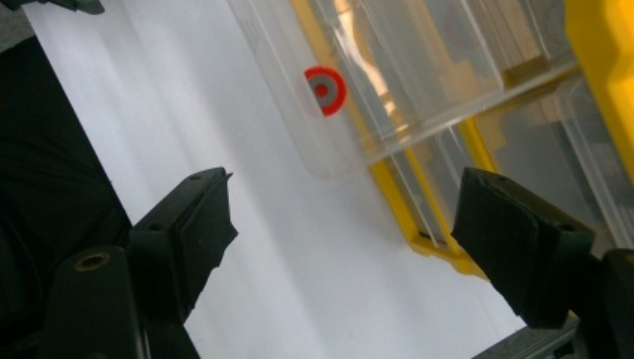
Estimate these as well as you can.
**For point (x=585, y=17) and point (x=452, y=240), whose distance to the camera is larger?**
Point (x=452, y=240)

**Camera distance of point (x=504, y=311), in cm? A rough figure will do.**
Roughly 43 centimetres

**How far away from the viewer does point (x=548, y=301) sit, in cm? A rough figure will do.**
Roughly 7 centimetres

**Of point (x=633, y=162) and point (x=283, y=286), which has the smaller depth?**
Point (x=633, y=162)

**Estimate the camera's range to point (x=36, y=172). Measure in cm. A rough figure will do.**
Roughly 41 centimetres

